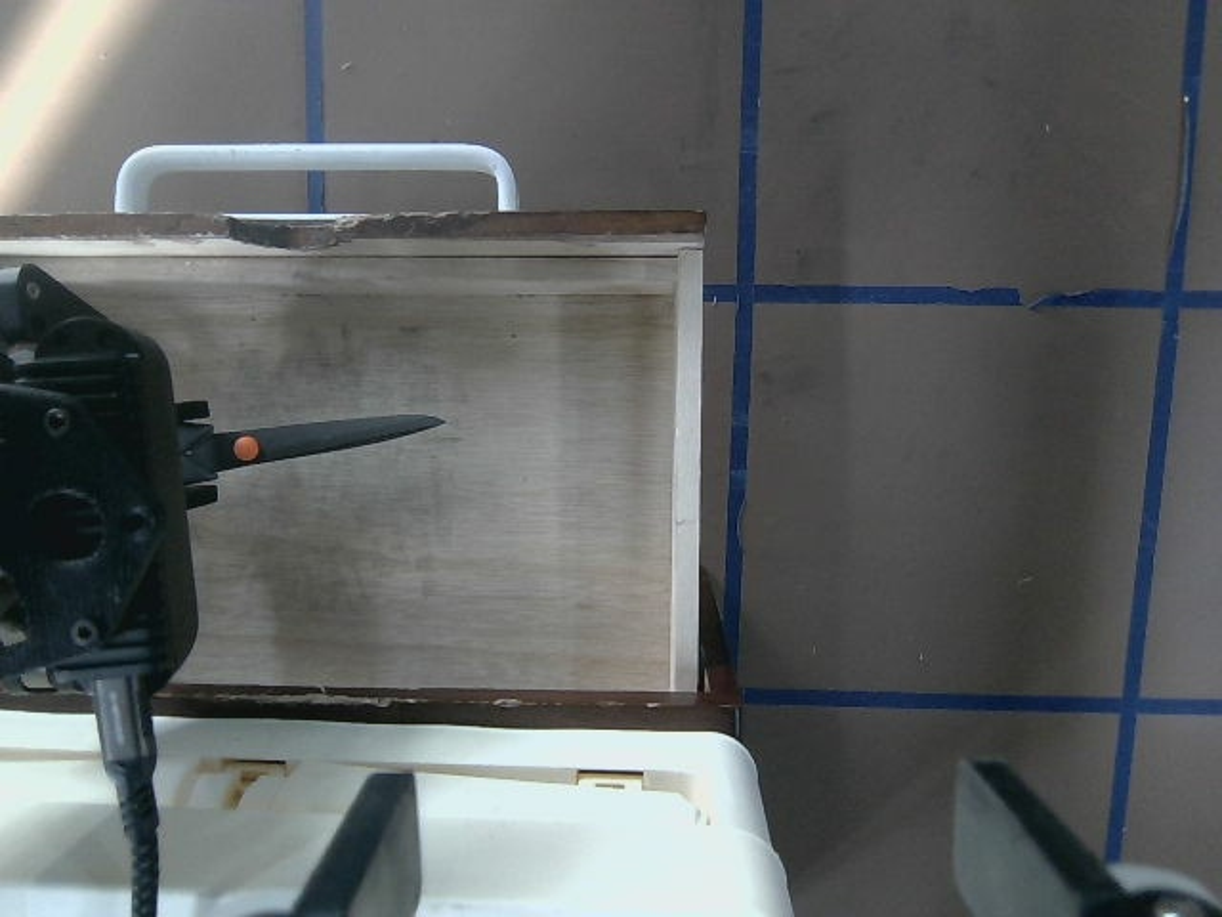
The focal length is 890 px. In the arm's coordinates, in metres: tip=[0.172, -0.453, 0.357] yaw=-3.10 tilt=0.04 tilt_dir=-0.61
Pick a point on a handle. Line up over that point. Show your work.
Handle: at (146, 163)
Spot straight below the gripper: (665, 560)
Offset right in the picture ~ -0.205 m
Offset up in the picture ~ 0.167 m
Picture right, in the arm's axes = (cos(yaw), sin(yaw)) = (cos(-3.10), sin(-3.10)) = (-0.999, -0.042)
Picture up, in the arm's axes = (-sin(yaw), cos(yaw)) = (0.042, -0.999)
Move = offset right * picture right + offset up * picture up = -0.205 * (-0.999, -0.042) + 0.167 * (0.042, -0.999) = (0.212, -0.158) m
Goal = tip + move = (0.172, -0.453) + (0.212, -0.158) = (0.384, -0.611) m
Length of the move = sqrt(0.212**2 + (-0.158)**2) = 0.264 m
Lined up to begin with (within 0.02 m)? 0.264 >= 0.02, so no
